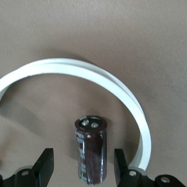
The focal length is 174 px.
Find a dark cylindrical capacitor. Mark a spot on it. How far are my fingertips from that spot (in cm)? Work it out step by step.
Where the fingertips would meet: at (83, 163), depth ≈ 16.4 cm
Dark cylindrical capacitor: at (91, 149), depth ≈ 15.1 cm
Ahead = object depth − fingertip depth = 15.1 − 16.4 = -1.3 cm
Right of the fingertips ≈ 0.8 cm
Down from the fingertips ≈ -1.7 cm
Straight-line distance = √(ahead² + right² + down²) = √((-1.3)² + 0.8² + (-1.7)²) = 2.3 cm
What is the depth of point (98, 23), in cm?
13.7
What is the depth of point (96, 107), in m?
0.166
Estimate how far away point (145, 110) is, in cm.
16.2
